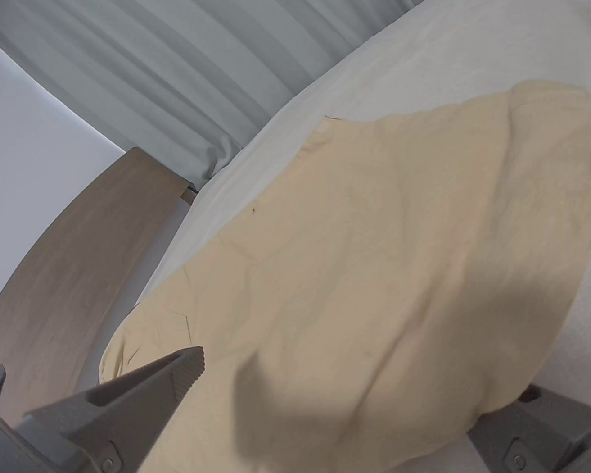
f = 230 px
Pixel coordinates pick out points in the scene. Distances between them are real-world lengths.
est. distance pixel (521,255) to pixel (152,267):
113.9 cm
depth reading for pixel (271,237):
20.1 cm
deeper of pixel (285,26) and pixel (356,397):
pixel (285,26)
camera proximity pixel (521,255) vs pixel (163,70):
pixel (521,255)
pixel (152,267) distance from lens:
94.2 cm
